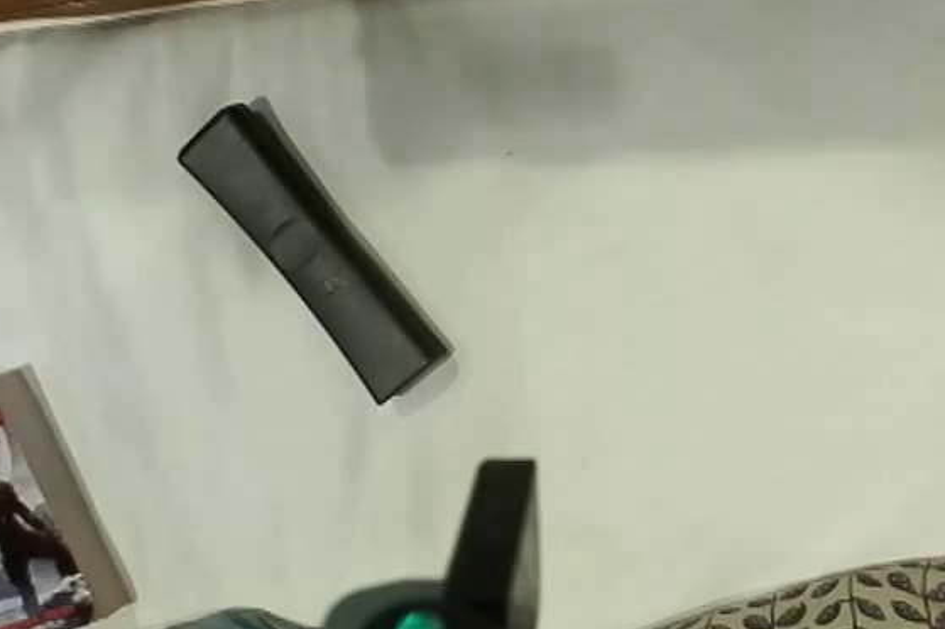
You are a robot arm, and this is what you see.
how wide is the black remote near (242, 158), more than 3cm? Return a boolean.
true
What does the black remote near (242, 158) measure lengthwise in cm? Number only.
19.3
